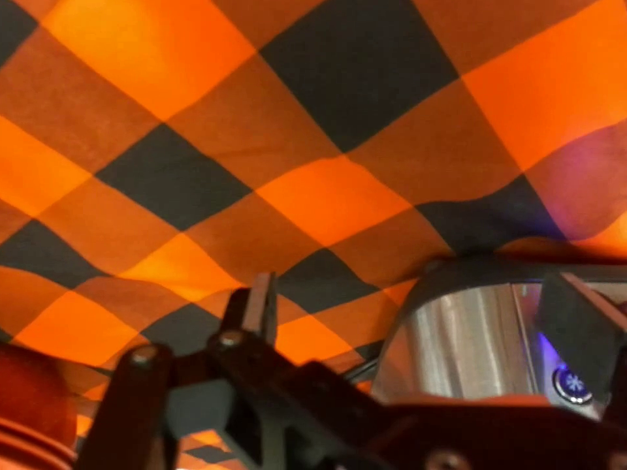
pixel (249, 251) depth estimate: 0.201m
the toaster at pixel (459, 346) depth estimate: 0.169m
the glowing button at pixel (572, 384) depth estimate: 0.149m
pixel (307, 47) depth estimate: 0.132m
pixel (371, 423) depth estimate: 0.082m
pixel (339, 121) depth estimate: 0.149m
